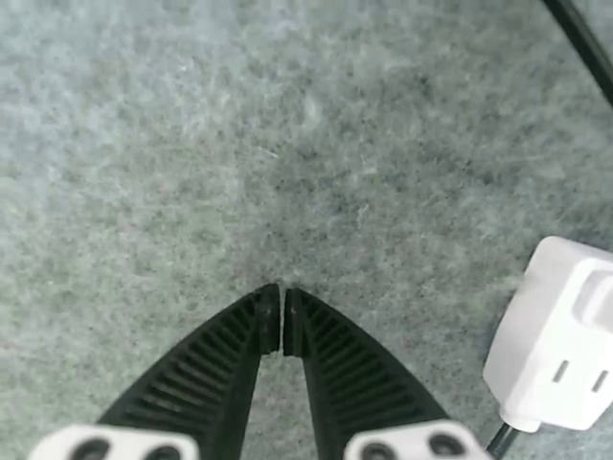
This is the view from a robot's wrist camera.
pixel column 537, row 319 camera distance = 11.6 centimetres
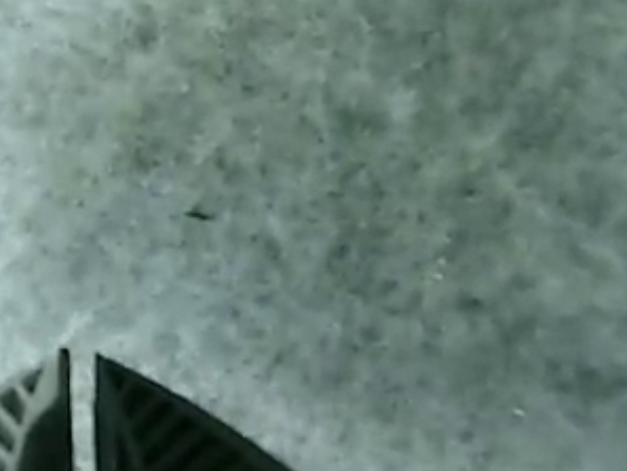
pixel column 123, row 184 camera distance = 13.6 centimetres
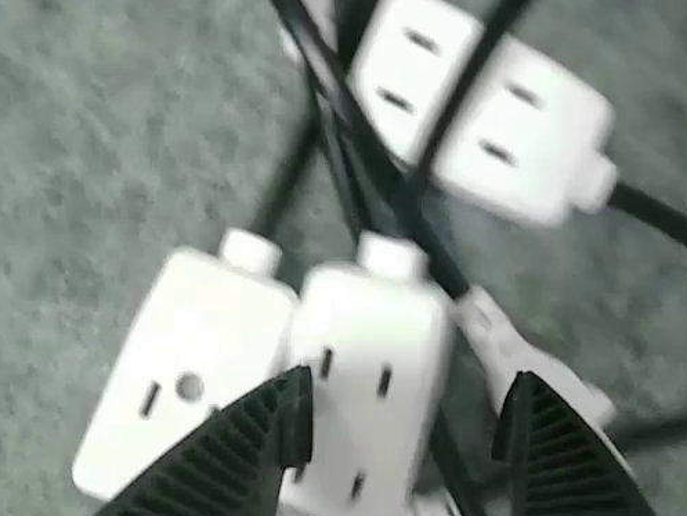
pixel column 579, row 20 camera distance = 14.1 centimetres
